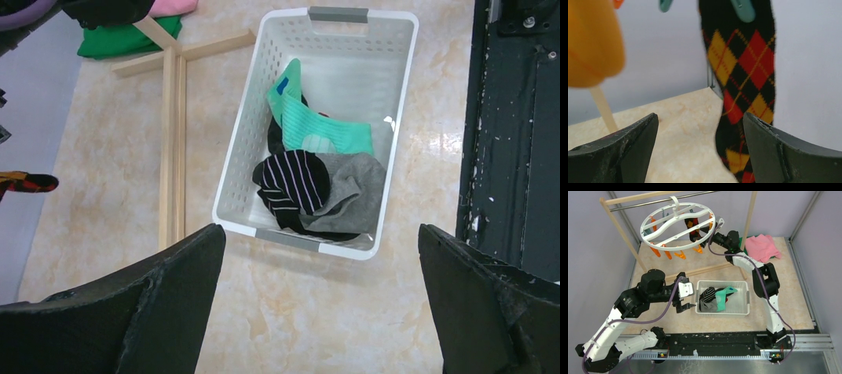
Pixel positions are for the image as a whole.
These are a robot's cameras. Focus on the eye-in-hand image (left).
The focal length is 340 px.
Looking at the image, is the striped sock at (290, 182) situated on the gripper's left or right? Use a full sentence. From the hand's current position, the striped sock at (290, 182) is to the left.
What lateral offset do the fingertips have to make up to be aligned with the basket at (240, 149)? Roughly is fine. Use a full sentence. I need to move sideways to line up with the basket at (240, 149), and the move is 11 cm left.
Tell me which way, left or right, the TCP should go for the grey sock at (351, 189). Use a full sentence. From the hand's current position, the grey sock at (351, 189) is to the right.
Distance of the teal sock at (319, 131) from the gripper fingertips? Roughly is fine. Use a full sentence. From the fingertips, the distance to the teal sock at (319, 131) comes to 31 cm.
